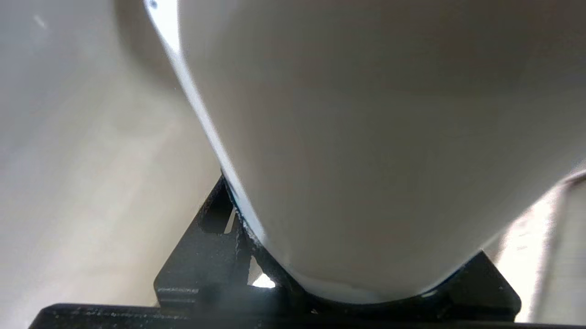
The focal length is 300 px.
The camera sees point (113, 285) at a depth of 14.1 inches.
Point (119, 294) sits 14.4 inches from the camera.
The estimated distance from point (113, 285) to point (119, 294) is 0.7 inches.
